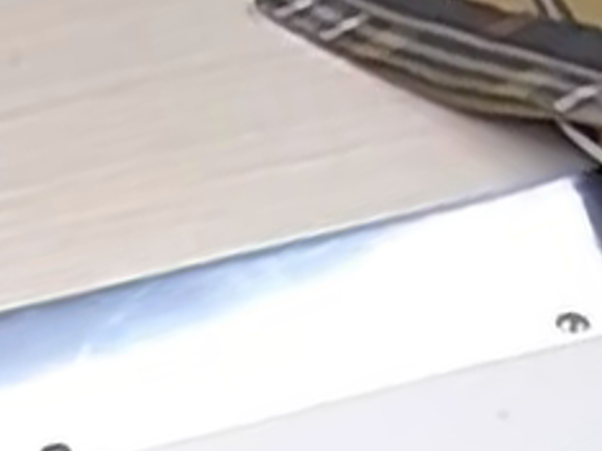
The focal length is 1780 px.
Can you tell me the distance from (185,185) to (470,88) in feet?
0.339

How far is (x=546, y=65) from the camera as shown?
23.18 inches

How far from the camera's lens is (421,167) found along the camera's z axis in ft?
1.866

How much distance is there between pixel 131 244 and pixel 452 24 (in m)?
0.160

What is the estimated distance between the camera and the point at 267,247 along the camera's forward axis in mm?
538

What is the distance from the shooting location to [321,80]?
62.2 cm

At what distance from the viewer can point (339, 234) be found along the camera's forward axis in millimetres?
543

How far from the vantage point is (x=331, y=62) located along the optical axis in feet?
2.072

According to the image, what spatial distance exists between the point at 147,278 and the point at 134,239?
18 millimetres

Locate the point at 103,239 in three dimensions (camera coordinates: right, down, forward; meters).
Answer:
(-0.060, 0.004, 0.543)

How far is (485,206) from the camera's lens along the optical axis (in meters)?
0.549

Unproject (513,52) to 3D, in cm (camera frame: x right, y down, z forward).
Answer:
(7.1, -5.8, 60.3)

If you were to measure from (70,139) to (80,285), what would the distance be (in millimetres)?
81

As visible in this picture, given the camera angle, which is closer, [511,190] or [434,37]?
[511,190]

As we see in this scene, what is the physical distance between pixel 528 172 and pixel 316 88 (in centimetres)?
9.2

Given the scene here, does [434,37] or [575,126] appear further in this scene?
[434,37]

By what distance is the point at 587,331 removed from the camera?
1.658ft

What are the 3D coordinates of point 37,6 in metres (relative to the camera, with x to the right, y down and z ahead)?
(-0.101, -0.084, 0.675)

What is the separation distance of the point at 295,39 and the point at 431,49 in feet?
0.166

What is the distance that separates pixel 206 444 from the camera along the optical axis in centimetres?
47.2
